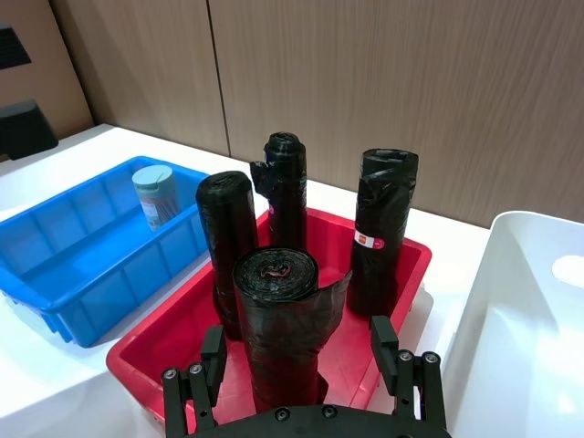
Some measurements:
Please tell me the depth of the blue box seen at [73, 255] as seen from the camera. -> 17.8 in or so.
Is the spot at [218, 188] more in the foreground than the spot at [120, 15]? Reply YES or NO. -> YES.
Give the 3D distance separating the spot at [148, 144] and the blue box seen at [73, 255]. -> About 13.2 in, straight-line.
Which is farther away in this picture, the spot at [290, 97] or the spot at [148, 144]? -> It's the spot at [148, 144].
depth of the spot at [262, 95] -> It's about 21.9 in away.
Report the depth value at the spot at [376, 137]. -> I'd estimate 19.4 in.
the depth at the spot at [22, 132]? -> Roughly 5.4 in.
